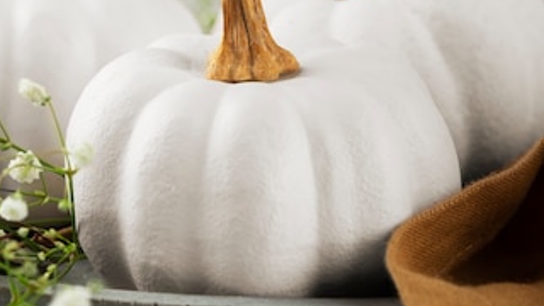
depth of the small white pumpkin @ (249, 147):
512 millimeters
depth of pixel (247, 5):
545 millimeters
pixel (289, 158) depth (from camera):
513 millimeters
pixel (272, 145) observed depth:
513 millimeters
